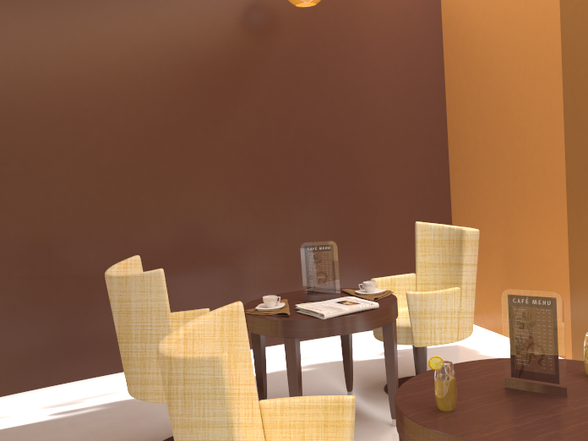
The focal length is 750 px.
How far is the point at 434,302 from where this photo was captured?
4285 millimetres

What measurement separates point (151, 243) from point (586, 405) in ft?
11.8

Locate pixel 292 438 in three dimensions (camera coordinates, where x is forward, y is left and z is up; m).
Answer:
(2.52, 0.00, -0.73)

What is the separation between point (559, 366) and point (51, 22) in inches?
155

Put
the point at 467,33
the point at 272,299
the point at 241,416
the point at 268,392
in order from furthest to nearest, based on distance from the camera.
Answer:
the point at 467,33, the point at 268,392, the point at 272,299, the point at 241,416

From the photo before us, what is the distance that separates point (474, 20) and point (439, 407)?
152 inches

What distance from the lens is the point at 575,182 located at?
14.7 ft

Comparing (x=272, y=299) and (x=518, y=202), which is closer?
(x=272, y=299)

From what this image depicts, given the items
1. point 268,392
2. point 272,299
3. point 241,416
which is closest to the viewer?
point 241,416

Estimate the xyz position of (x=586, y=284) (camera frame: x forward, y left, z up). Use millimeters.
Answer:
(4450, -1761, -384)

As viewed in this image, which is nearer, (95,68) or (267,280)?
(95,68)

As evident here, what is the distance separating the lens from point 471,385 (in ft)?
8.23

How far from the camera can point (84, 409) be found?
4777mm

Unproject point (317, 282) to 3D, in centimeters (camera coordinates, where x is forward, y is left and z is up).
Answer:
(423, -13, -35)

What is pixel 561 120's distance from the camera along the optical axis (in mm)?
4554

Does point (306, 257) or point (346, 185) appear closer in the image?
point (306, 257)

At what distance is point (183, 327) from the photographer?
232 centimetres

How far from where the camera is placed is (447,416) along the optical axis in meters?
2.24

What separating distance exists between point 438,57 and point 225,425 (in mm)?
4645

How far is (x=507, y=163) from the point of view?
5.18 m

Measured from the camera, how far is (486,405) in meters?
2.31

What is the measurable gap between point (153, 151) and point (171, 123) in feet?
0.78

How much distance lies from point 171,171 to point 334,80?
1.42 m
